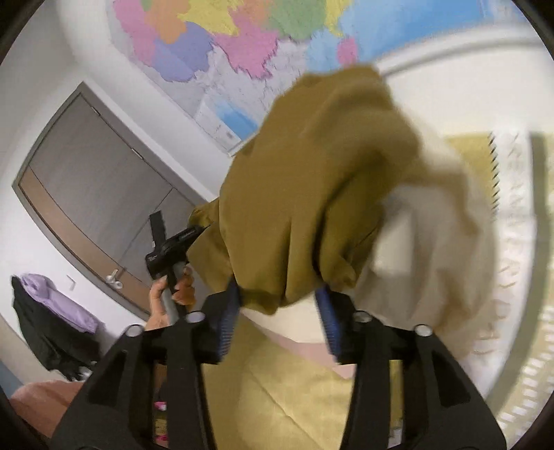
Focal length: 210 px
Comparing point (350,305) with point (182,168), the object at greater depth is point (182,168).
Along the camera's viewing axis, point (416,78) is 0.149 m out.
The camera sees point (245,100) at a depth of 0.376 m.
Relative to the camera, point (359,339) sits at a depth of 0.068 m.
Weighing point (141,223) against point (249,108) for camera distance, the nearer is point (249,108).
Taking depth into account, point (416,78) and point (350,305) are 0.236 m apart.
